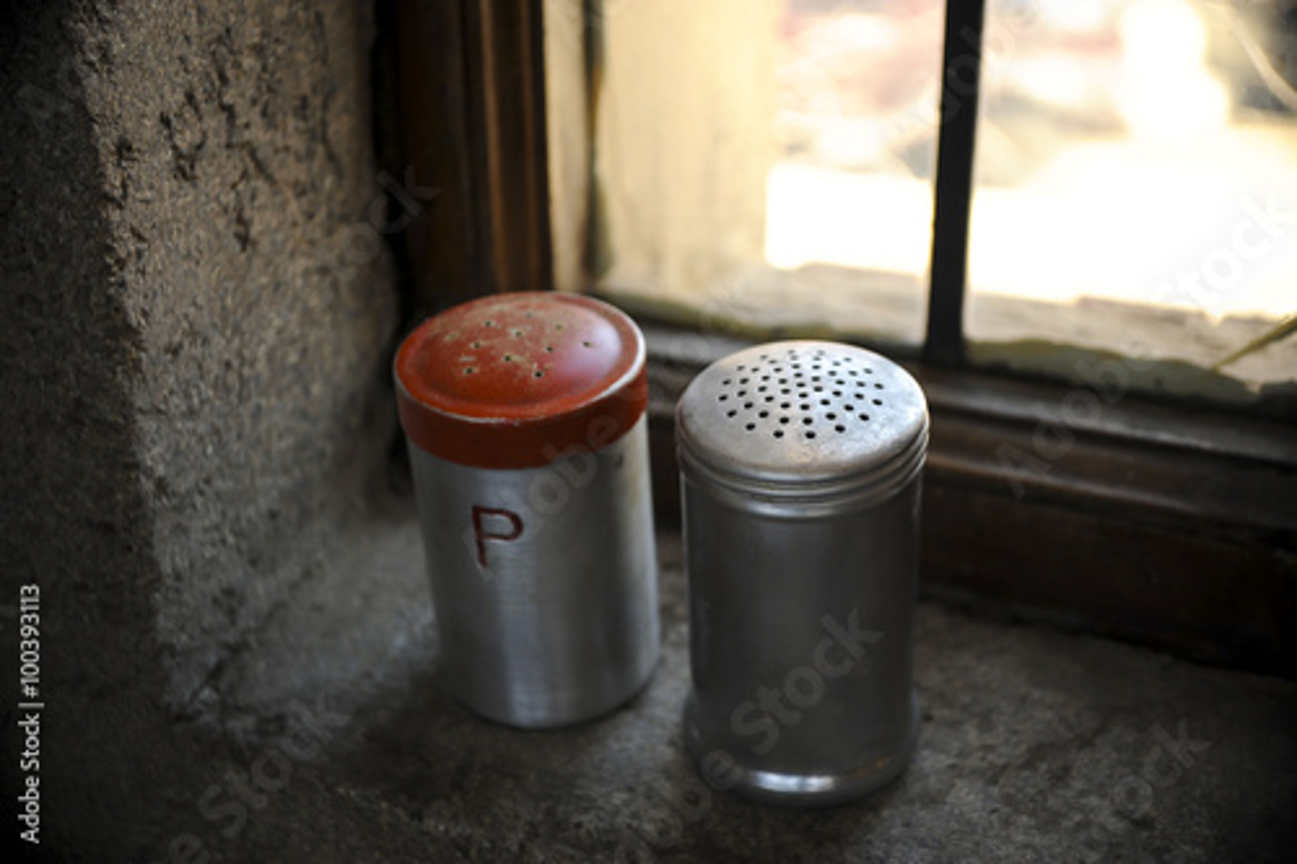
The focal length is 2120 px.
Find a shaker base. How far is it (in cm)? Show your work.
Location: (805, 782)
Edges: (699, 769), (901, 771)
Size in pixels = sqrt((901 - 699)**2 + (771 - 769)**2) = 202 px
Physical size ~ 5.3 cm
Depth = focal length * physical size / size in pixels = 2120 * 5.3 / 202 = 55.6 cm
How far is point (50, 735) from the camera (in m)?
0.607
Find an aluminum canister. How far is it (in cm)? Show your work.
Location: (802, 566)
Edges: (802, 343), (802, 800)
Size in pixels = 800 - 343 = 457 px
Physical size ~ 11.5 cm
Depth = focal length * physical size / size in pixels = 2120 * 11.5 / 457 = 53.3 cm
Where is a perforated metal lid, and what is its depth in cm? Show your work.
Location: (805, 424)
Edges: (678, 421), (927, 424)
Size in pixels = sqrt((927 - 678)**2 + (424 - 421)**2) = 249 px
Physical size ~ 6.1 cm
Depth = focal length * physical size / size in pixels = 2120 * 6.1 / 249 = 51.9 cm
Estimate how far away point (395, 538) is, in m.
0.665
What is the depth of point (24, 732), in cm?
60.9
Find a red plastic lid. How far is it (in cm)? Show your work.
Location: (522, 380)
Edges: (398, 393), (642, 364)
Size in pixels = sqrt((642 - 398)**2 + (393 - 364)**2) = 246 px
Physical size ~ 6.4 cm
Depth = focal length * physical size / size in pixels = 2120 * 6.4 / 246 = 55.2 cm
